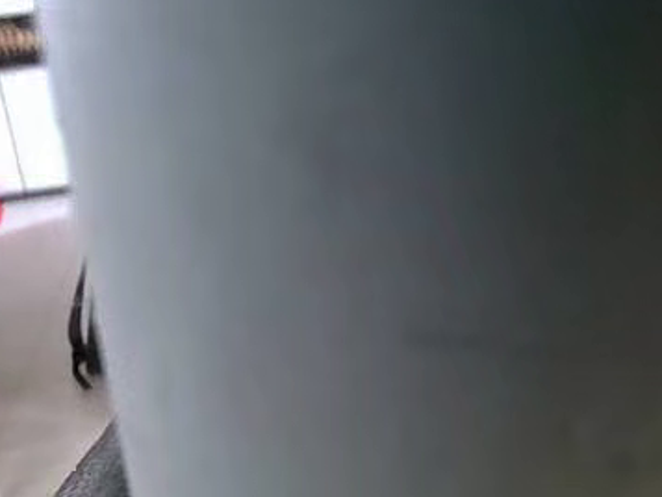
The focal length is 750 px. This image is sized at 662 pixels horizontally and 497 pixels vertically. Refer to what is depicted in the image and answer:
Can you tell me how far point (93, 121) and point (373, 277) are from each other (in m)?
0.022

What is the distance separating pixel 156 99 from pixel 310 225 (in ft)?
0.042

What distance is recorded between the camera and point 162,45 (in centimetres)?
4.6

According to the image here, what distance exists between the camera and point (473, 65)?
4.0cm

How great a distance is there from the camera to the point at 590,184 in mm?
42

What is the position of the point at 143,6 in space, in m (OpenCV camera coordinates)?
(-0.011, -0.015, 0.045)

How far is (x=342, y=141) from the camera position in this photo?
4.4cm

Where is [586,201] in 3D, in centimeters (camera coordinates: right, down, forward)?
(1.4, -0.3, 4.3)

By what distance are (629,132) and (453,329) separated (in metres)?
0.015

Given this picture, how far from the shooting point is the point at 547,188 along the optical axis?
1.66 inches

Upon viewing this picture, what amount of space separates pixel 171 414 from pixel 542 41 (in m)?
0.037

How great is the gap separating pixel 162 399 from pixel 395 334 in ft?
0.067

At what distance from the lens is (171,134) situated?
4.8 cm

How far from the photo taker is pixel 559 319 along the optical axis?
4.6 cm

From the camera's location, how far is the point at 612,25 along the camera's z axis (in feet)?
0.127

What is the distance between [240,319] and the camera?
0.166 feet

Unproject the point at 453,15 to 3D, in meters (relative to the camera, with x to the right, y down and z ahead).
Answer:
(0.006, -0.012, 0.039)
